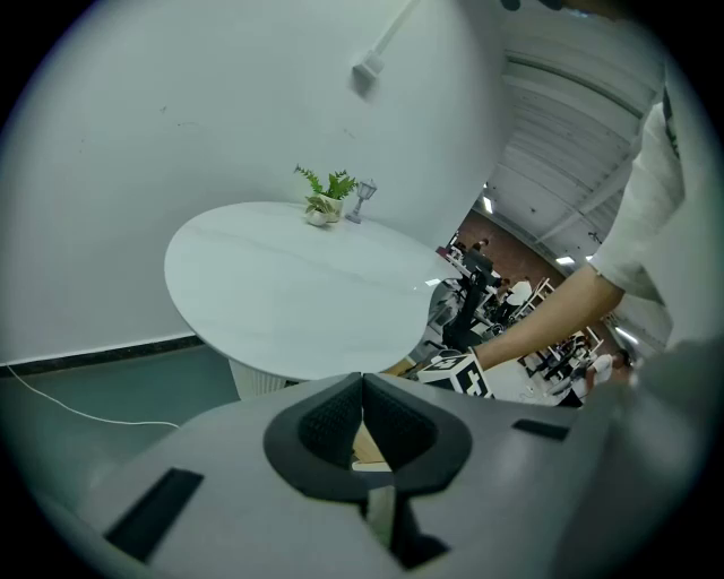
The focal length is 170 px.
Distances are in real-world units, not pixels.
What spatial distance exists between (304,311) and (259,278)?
0.267 ft

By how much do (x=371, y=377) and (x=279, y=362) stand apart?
0.309ft

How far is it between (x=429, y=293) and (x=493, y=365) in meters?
0.245

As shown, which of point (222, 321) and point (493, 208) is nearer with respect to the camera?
point (222, 321)

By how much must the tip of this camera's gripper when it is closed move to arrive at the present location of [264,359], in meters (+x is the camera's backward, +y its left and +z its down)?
(-0.030, 0.097, 0.010)

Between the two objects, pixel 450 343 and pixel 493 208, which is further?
pixel 493 208

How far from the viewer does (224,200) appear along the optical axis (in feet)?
1.390

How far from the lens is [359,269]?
0.365 meters

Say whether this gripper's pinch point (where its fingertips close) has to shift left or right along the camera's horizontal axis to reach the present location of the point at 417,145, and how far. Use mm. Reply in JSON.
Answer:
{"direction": "right", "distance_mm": 303}

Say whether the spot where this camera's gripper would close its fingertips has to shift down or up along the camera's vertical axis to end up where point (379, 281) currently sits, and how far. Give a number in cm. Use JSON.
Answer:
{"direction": "up", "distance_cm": 7.5}

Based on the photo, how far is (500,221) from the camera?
3.685 metres

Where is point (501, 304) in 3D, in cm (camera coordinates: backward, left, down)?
(-356.4, -353.8, 34.2)

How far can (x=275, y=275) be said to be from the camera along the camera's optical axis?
0.236 m

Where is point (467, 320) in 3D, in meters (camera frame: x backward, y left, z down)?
(-1.617, -1.131, 0.311)

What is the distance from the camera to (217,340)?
12.9 centimetres

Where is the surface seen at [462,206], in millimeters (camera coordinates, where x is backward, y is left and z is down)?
(-1589, -1106, -925)

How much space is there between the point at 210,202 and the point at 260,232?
31.6 centimetres

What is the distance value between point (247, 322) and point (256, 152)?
0.555m

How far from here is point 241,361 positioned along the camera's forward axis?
12.8 cm

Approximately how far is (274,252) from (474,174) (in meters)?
1.959

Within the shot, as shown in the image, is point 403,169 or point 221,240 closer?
point 221,240

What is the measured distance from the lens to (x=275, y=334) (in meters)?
0.165

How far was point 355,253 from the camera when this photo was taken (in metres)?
0.429

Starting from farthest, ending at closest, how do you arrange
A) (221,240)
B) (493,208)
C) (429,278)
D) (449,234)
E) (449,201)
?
1. (493,208)
2. (449,234)
3. (449,201)
4. (429,278)
5. (221,240)

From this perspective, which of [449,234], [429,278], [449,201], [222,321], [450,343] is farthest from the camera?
[449,234]

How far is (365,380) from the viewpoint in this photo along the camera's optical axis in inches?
3.91

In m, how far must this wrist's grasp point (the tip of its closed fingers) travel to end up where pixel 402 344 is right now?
0.142
